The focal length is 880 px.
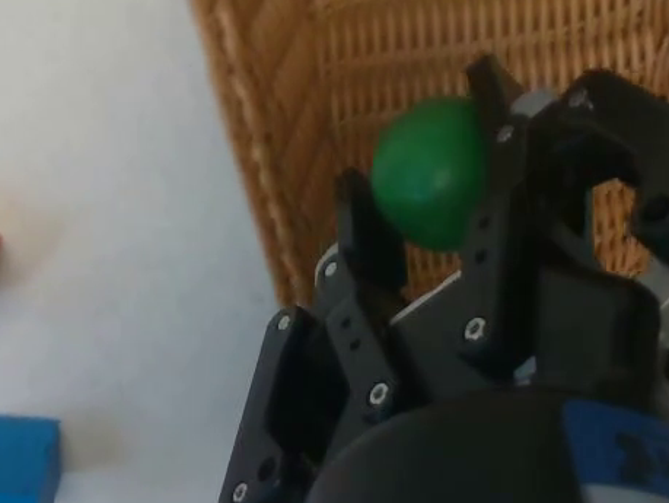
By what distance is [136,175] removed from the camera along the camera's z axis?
38.3 cm

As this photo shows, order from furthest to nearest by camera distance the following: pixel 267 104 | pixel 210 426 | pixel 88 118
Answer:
pixel 210 426 > pixel 88 118 > pixel 267 104

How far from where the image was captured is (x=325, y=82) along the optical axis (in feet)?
1.108

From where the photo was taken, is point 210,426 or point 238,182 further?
point 210,426

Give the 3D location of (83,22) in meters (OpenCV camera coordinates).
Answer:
(-0.095, -0.087, 0.340)

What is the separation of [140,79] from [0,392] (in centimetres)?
20.7

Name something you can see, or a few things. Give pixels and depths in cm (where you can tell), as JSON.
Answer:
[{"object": "green ball", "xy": [432, 175]}, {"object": "woven basket", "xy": [284, 114], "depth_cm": 31.0}]

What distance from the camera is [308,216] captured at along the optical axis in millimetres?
337

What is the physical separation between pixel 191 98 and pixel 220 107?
77 millimetres

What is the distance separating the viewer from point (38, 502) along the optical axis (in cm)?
45.0

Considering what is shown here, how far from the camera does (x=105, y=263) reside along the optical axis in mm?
413

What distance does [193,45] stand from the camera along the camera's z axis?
346 millimetres

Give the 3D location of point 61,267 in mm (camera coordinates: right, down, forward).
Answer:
(-127, 8, 415)

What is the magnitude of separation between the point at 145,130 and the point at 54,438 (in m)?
0.200

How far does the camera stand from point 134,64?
35.1 cm

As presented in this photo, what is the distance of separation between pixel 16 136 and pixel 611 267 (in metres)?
0.263

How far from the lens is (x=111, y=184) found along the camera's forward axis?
38.6cm
